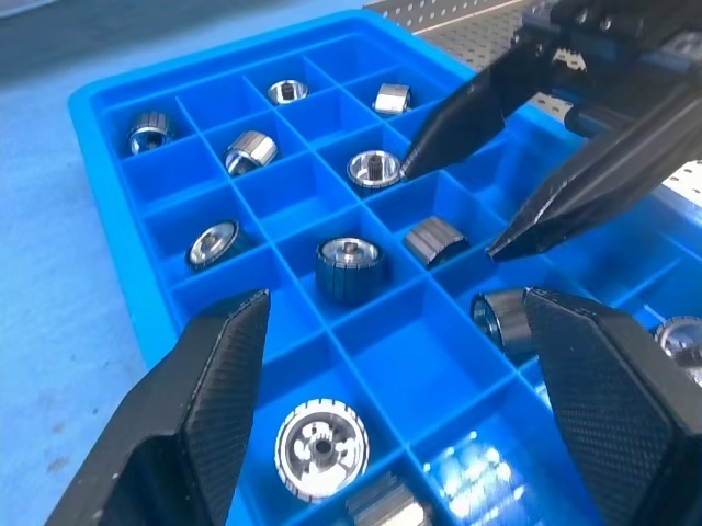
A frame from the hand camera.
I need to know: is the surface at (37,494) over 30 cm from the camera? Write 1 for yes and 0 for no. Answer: 0
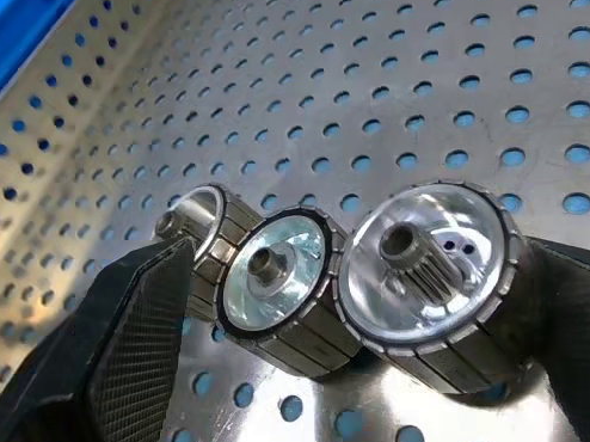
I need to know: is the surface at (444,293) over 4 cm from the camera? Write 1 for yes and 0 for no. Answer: 1
